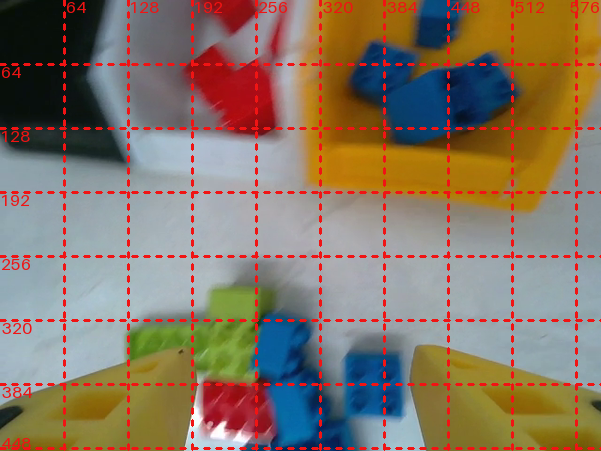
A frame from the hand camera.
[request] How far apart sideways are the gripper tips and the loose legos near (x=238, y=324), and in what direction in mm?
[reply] Lining my fingers up with the loose legos near (x=238, y=324) takes a sideways move of 36 millimeters left.
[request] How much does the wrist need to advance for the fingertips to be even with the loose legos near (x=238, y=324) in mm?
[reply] In the gripper's forward direction, the gap from the tips to the loose legos near (x=238, y=324) measures 103 millimeters.
